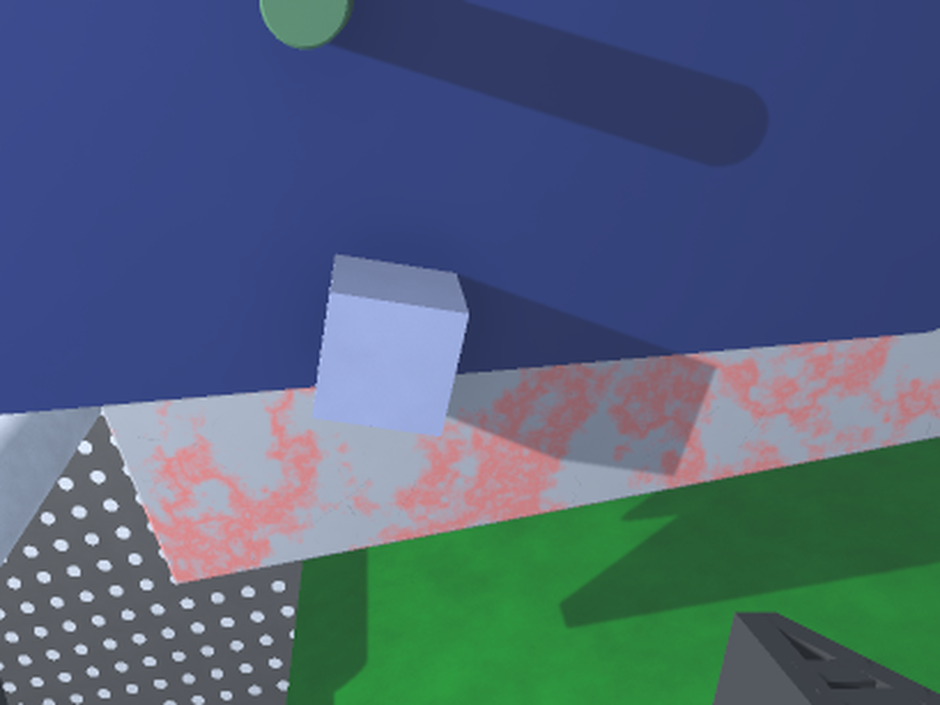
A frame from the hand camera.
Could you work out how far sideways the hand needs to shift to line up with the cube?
right by 1.4 centimeters

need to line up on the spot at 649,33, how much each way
right by 12.6 centimeters, up by 5.8 centimeters

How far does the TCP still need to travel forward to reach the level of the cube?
roughly 27.0 centimeters

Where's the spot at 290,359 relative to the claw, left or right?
left

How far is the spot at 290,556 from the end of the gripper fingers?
roughly 39.9 centimeters

